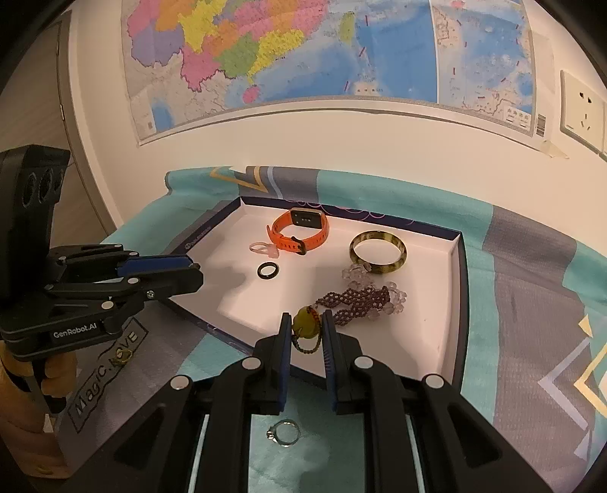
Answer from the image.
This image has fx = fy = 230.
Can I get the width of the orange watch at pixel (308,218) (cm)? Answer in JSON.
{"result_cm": 6.8}
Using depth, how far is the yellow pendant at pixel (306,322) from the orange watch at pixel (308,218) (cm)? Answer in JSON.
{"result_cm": 17.9}
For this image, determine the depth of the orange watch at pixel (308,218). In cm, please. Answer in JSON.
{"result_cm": 27.9}
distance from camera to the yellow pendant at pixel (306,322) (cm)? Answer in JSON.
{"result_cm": 12.2}
